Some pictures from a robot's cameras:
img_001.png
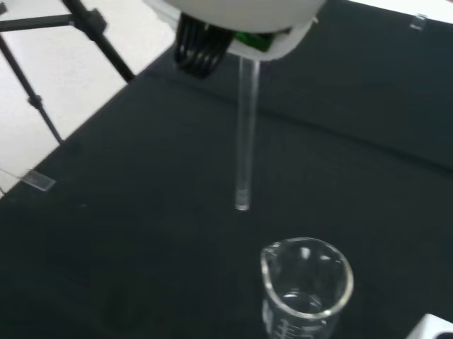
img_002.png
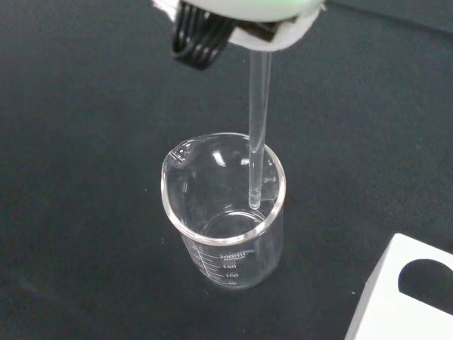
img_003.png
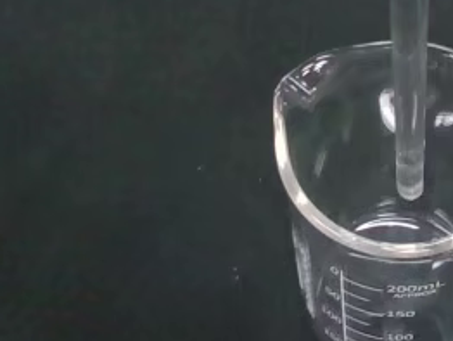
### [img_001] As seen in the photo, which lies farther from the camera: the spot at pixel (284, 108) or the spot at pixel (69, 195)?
the spot at pixel (284, 108)

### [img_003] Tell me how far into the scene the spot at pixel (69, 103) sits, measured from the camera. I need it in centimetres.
42 centimetres

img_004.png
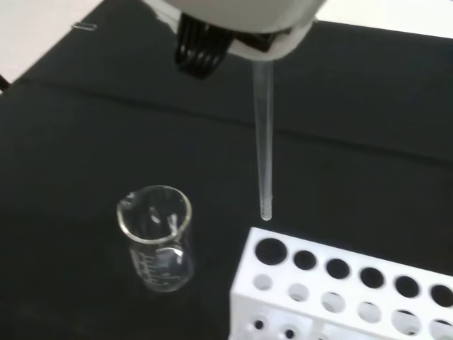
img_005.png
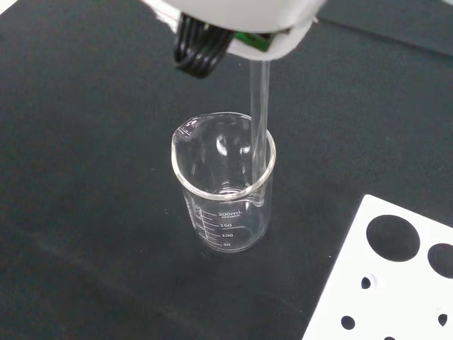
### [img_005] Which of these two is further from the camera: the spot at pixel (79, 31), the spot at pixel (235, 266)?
the spot at pixel (79, 31)

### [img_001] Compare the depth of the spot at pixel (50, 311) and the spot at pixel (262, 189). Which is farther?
the spot at pixel (262, 189)

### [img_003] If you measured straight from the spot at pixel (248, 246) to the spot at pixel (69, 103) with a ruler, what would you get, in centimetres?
10 centimetres

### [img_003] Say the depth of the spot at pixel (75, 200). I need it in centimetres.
40 centimetres

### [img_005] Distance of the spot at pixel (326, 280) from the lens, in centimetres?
33 centimetres

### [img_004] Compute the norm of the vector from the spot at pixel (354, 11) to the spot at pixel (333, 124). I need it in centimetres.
37 centimetres

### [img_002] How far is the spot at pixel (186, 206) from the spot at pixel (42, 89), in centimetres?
23 centimetres

